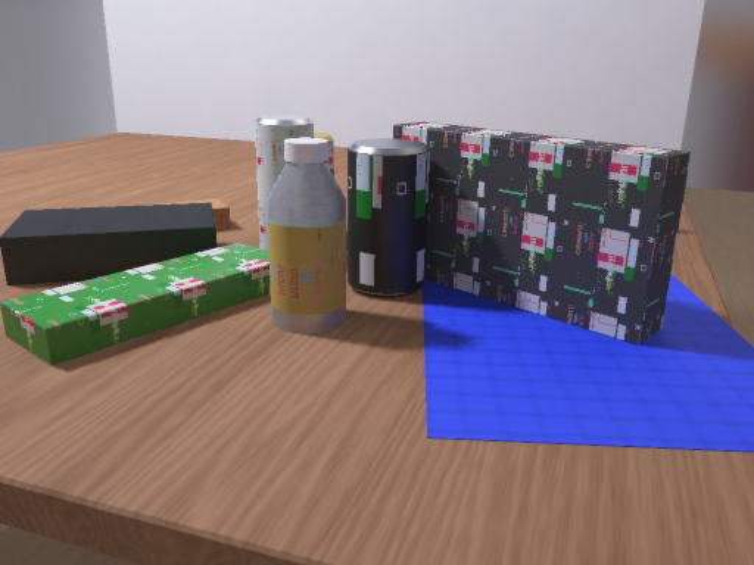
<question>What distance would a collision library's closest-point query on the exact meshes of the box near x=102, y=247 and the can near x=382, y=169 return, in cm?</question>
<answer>12</answer>
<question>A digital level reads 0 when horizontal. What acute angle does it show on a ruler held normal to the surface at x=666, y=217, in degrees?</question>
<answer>0</answer>
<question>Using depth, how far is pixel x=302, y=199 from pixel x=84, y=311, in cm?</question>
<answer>16</answer>
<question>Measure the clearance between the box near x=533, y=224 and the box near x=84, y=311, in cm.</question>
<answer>10</answer>
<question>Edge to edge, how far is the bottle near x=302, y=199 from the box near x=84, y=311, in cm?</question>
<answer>4</answer>
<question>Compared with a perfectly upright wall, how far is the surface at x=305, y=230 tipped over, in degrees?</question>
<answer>0</answer>
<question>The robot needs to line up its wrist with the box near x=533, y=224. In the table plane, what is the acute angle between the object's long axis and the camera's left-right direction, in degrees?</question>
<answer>44</answer>
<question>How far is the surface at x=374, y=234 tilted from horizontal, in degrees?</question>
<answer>90</answer>
